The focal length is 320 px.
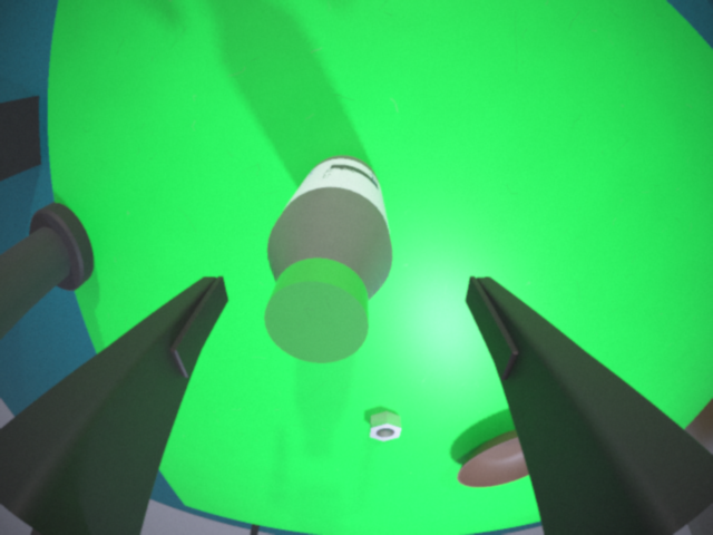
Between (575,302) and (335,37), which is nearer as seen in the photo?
(335,37)

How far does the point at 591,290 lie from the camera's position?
0.245 meters

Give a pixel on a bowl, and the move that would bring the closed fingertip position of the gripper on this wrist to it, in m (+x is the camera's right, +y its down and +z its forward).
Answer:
[494,463], offset (0.209, 0.284, 0.280)

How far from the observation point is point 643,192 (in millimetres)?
197

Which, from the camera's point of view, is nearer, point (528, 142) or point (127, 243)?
point (528, 142)

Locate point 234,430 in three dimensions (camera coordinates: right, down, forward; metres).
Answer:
(-0.157, 0.209, 0.356)

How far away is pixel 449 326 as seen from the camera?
10.39 inches

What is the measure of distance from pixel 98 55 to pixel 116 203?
0.412 feet

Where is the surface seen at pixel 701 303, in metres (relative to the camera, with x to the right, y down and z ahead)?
(0.473, 0.050, 0.256)

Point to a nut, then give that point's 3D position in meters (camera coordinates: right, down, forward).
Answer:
[384,421], at (0.030, 0.162, 0.311)

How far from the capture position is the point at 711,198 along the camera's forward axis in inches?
7.45

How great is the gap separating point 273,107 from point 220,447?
17.21 inches

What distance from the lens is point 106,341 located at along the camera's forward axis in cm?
29.1

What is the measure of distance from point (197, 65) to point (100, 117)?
0.320ft

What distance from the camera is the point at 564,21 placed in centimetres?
14.2

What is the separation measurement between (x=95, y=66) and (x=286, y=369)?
1.046 feet

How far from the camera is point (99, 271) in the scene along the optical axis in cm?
24.5

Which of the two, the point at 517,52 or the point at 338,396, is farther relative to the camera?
the point at 338,396

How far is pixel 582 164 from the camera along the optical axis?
0.630 feet

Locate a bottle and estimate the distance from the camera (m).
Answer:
(322,287), 0.083 m
